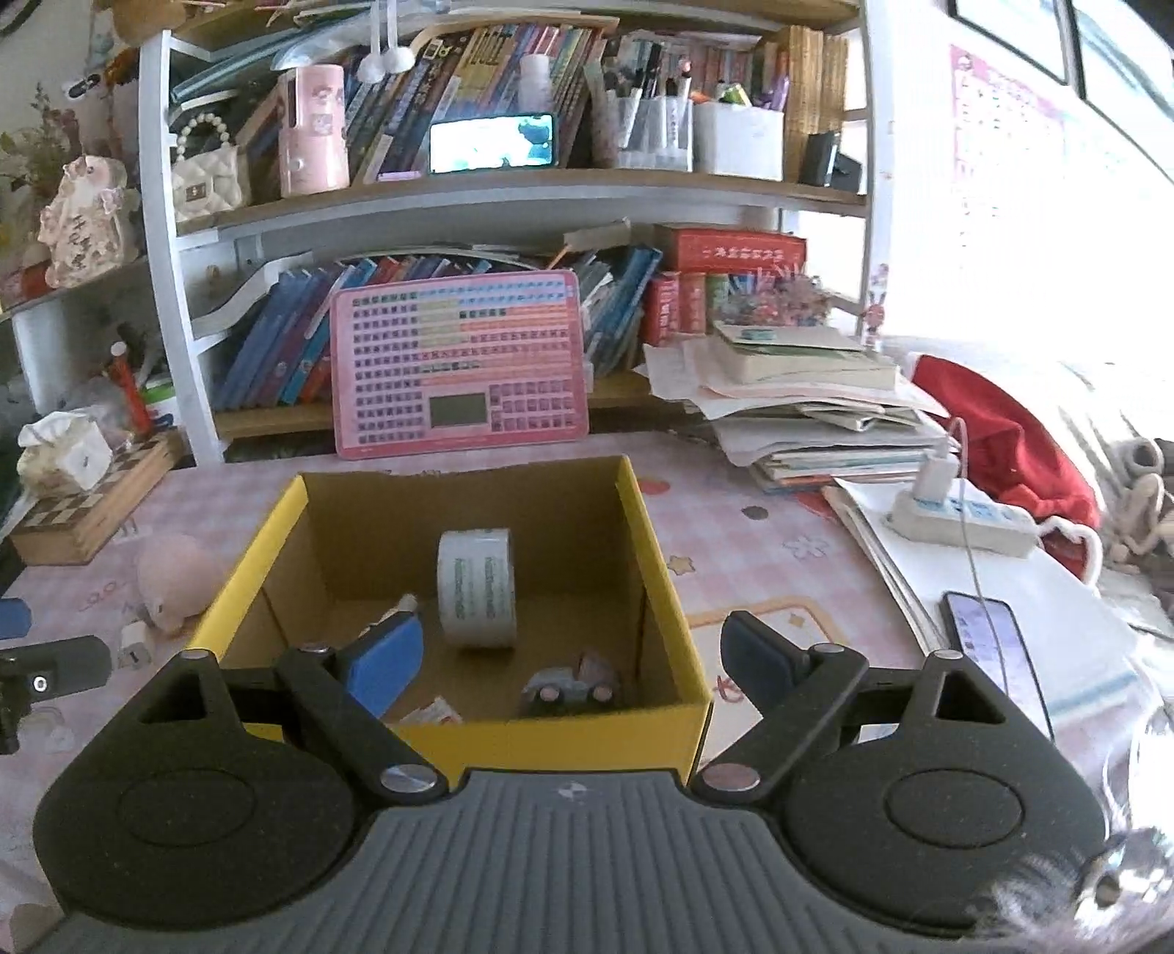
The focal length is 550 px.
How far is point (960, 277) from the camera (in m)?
0.93
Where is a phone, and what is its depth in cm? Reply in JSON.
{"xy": [991, 646], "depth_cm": 30.9}
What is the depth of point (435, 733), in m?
0.19
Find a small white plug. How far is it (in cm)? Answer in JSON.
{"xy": [136, 646], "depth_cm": 32.5}
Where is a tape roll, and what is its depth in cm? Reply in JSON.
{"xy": [478, 588], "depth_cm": 32.9}
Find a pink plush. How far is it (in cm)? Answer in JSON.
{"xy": [177, 580], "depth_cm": 35.2}
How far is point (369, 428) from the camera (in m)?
0.64
